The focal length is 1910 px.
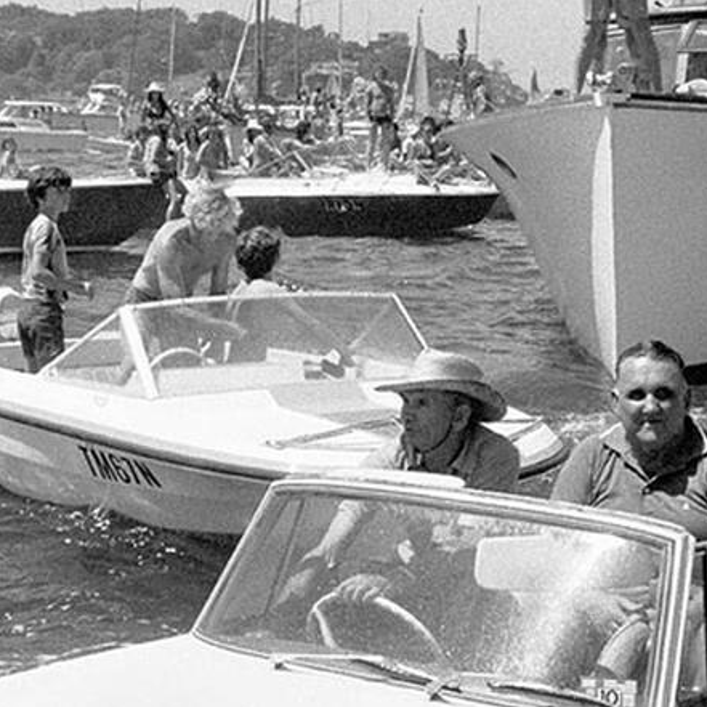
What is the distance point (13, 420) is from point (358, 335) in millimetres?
2072

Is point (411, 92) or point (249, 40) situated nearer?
point (411, 92)

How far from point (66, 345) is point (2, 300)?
2.26m

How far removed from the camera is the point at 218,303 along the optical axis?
10373mm

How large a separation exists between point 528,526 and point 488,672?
1.40 ft

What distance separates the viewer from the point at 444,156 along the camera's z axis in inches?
1558

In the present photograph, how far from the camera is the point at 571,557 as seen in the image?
4891 millimetres

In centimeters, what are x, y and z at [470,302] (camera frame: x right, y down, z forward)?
(148, -65, 2418)

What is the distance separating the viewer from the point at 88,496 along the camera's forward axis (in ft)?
34.8

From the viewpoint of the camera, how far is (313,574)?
5.21m

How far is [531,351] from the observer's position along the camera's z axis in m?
19.1

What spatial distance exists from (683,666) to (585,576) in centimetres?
33

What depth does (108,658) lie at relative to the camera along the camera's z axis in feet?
17.3

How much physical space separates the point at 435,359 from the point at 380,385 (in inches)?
16.9

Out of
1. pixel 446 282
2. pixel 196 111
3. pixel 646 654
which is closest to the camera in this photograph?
pixel 646 654

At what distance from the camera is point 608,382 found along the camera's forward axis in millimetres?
17105

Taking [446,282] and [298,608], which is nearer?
[298,608]

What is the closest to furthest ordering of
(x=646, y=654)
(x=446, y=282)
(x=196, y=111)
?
(x=646, y=654) < (x=446, y=282) < (x=196, y=111)

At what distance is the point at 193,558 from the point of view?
32.3 feet

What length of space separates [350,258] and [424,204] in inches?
137

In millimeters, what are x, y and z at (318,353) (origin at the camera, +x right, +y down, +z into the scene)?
(-193, 0, 10439)

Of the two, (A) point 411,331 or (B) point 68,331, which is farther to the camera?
(B) point 68,331

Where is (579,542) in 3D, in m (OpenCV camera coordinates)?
(0.58, 0.49, 4.91)
